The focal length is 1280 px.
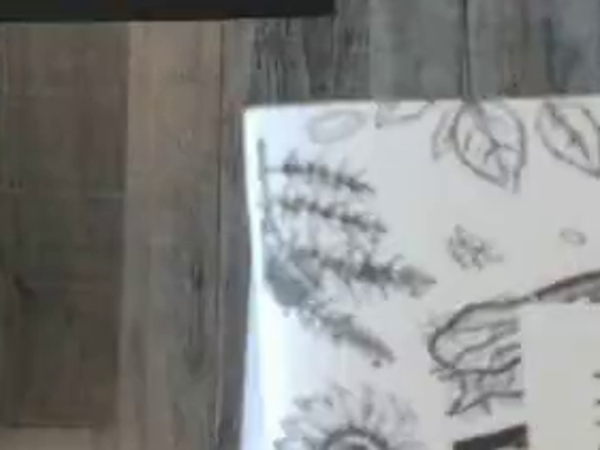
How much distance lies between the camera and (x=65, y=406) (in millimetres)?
615

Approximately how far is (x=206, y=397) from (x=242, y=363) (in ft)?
0.08

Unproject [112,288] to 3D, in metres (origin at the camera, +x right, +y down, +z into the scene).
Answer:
(-0.091, 0.031, 0.620)

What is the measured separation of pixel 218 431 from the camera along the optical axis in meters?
0.62

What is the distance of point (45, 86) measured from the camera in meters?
0.62

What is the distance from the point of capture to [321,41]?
631 millimetres

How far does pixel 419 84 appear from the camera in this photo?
63.5cm

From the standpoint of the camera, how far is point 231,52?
2.063ft

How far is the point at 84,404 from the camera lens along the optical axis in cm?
61.6

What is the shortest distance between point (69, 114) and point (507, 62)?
0.22 metres

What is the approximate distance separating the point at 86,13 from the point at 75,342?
16.1 centimetres

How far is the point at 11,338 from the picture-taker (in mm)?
615

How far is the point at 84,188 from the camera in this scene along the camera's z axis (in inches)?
24.46

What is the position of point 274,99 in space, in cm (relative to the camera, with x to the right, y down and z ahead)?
(-1.2, -6.2, 63.0)

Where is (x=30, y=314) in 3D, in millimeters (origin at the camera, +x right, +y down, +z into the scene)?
(-130, 43, 616)

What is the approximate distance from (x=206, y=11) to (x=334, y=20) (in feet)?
0.21
